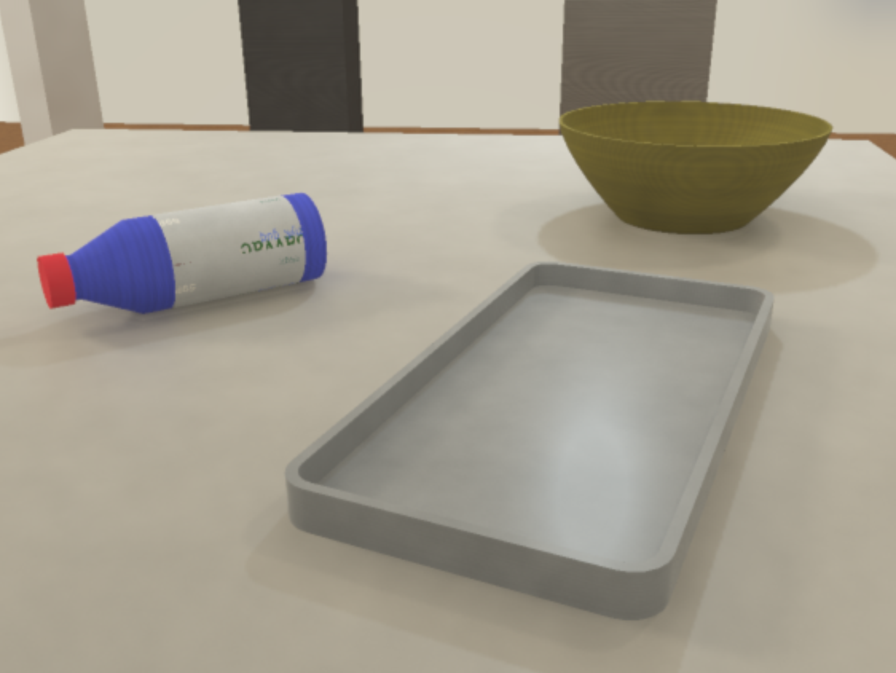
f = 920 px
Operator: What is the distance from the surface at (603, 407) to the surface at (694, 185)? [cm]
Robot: roughly 27.5 cm
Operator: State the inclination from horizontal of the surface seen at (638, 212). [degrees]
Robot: roughly 49°
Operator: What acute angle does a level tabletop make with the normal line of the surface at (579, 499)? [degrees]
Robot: roughly 90°
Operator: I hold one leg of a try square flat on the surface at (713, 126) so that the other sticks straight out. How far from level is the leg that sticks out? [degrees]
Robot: roughly 27°
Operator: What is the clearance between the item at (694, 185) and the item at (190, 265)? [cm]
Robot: roughly 20.9 cm
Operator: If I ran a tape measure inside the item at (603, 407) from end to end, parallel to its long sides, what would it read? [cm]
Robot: roughly 27.7 cm
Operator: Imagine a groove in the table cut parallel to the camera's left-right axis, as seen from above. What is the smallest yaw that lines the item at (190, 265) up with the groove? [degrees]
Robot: roughly 33°
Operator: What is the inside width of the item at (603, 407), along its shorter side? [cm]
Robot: roughly 13.5 cm
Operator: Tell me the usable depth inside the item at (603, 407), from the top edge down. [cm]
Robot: roughly 1.4 cm
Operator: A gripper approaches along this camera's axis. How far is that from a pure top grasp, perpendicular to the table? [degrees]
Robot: roughly 67°
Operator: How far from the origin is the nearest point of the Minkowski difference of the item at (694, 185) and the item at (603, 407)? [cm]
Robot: roughly 11.5 cm
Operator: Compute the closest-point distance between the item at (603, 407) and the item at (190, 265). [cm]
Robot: roughly 11.7 cm
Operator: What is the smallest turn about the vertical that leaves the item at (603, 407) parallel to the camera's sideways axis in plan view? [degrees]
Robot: roughly 65°
